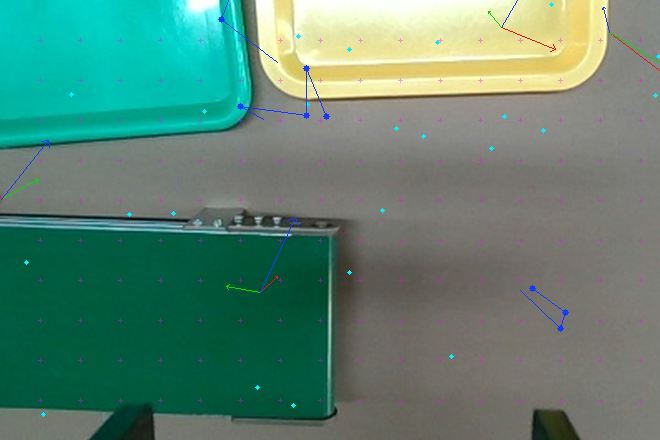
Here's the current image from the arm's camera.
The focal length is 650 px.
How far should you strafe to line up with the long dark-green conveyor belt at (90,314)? 21.5 cm to the left
